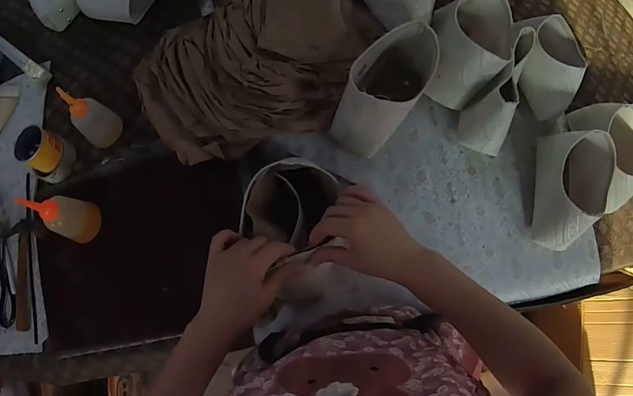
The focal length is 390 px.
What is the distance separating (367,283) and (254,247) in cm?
21.8

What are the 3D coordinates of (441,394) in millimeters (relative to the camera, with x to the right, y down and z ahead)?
(95, 140, 249)

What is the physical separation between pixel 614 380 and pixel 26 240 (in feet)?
4.701

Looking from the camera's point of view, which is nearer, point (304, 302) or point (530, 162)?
point (304, 302)

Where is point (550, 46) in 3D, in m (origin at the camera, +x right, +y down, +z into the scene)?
(0.454, -0.317, 0.621)

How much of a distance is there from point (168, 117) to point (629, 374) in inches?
48.63

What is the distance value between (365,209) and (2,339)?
72.1cm

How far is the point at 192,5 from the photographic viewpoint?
2.326ft

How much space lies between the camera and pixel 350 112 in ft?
1.723

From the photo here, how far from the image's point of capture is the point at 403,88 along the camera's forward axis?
2.173ft

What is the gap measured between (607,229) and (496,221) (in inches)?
11.51

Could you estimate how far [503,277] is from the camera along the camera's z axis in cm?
59.4

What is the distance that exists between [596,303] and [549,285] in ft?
1.318

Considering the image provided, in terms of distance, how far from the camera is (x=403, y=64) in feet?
2.138

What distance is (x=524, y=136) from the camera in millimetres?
663

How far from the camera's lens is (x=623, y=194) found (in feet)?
1.757

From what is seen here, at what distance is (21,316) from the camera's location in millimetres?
543

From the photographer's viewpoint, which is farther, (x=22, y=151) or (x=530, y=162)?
(x=530, y=162)

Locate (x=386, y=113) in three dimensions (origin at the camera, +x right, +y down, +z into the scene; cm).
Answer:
(9.5, -11.6, 51.1)

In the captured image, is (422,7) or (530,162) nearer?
(422,7)

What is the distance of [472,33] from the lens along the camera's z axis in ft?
2.099
